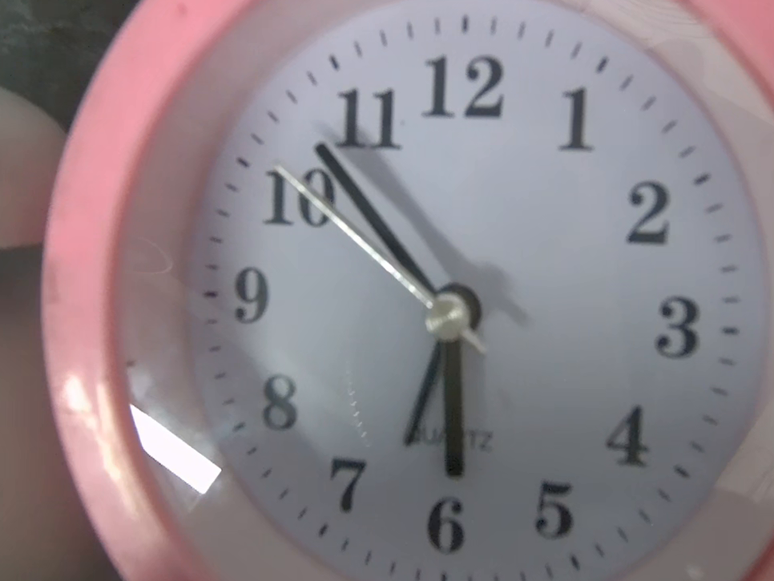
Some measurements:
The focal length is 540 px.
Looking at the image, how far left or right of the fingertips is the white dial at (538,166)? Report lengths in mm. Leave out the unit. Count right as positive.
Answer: +9
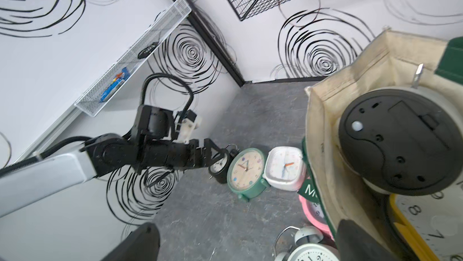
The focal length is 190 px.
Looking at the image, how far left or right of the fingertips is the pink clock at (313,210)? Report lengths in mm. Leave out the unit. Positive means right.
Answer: +123
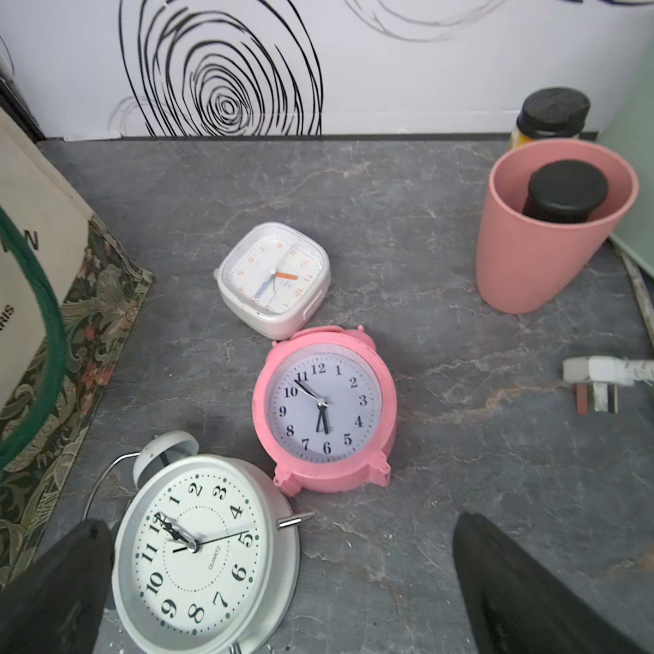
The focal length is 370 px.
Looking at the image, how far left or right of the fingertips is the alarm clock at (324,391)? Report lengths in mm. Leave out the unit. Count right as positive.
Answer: +30
